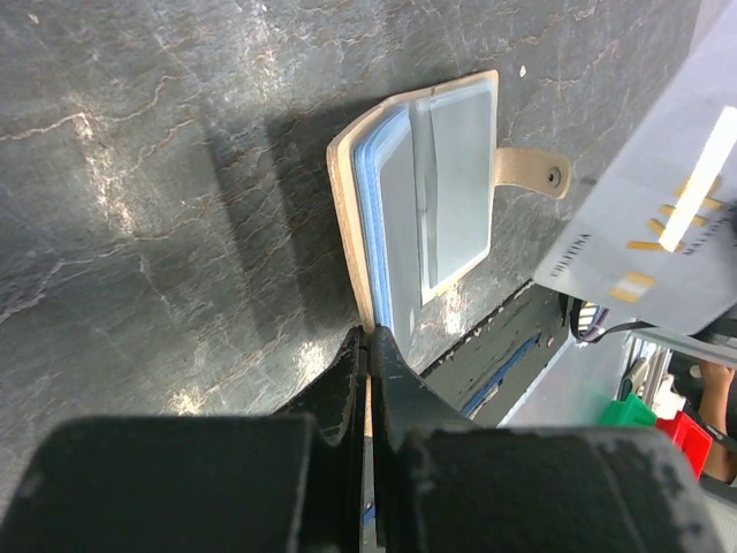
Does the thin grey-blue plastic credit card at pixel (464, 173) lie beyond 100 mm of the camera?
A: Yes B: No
A
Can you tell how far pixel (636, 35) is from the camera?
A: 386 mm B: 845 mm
A
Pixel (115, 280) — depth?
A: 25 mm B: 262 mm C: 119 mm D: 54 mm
C
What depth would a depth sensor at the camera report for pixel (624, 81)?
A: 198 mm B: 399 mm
B
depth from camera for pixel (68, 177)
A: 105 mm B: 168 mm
A
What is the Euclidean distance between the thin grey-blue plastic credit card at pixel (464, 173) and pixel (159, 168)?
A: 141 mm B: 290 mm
A
